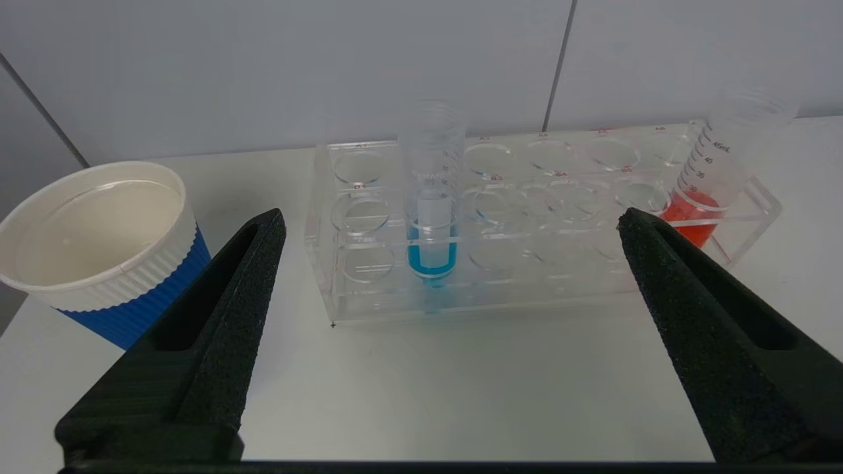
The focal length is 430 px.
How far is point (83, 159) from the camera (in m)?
0.370
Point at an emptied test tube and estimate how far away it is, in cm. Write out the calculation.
Position in the image: (751, 112)
Endpoints: (697, 138), (749, 176)
Apparent size = √((749 − 697)² + (176 − 138)²) = 64 px
Actual size ≈ 3.0 cm
Distance from the camera = focal length × actual size / apparent size = 430 × 3.0 / 64 = 20.2 cm
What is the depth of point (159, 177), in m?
0.233
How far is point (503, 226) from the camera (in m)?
0.236
